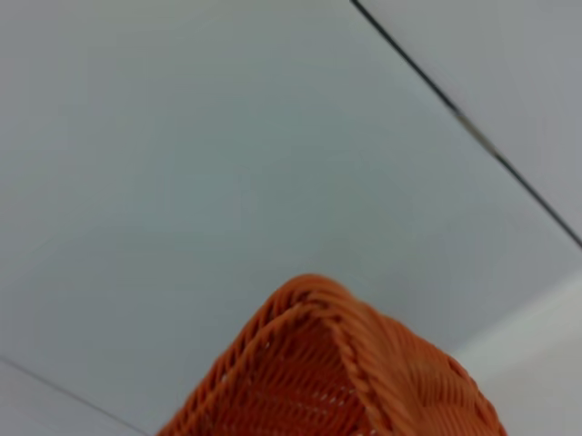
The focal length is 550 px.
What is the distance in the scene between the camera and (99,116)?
326 mm

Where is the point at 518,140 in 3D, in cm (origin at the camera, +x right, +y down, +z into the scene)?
(14.1, -5.1, 35.4)

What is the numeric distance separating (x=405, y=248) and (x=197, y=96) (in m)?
0.189

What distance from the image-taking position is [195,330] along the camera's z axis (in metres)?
0.443

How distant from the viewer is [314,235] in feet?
1.294

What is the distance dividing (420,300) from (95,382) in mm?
279

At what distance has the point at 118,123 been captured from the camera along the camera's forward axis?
328 mm

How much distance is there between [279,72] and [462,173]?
0.141m

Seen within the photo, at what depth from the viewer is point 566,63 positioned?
320 mm

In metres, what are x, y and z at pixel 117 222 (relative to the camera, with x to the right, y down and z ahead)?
(-0.120, 0.002, 0.371)

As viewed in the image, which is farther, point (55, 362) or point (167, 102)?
point (55, 362)

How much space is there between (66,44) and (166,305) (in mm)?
205

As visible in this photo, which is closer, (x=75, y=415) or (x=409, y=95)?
(x=409, y=95)

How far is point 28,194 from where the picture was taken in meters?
0.354

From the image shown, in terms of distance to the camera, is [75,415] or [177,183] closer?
[177,183]

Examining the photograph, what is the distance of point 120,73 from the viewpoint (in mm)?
310

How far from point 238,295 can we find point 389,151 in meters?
0.164

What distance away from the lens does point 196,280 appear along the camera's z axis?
1.350 feet

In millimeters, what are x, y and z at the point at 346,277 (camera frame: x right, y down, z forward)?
(38, 45, 422)

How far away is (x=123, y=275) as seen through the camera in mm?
401

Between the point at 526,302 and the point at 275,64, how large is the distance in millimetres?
282
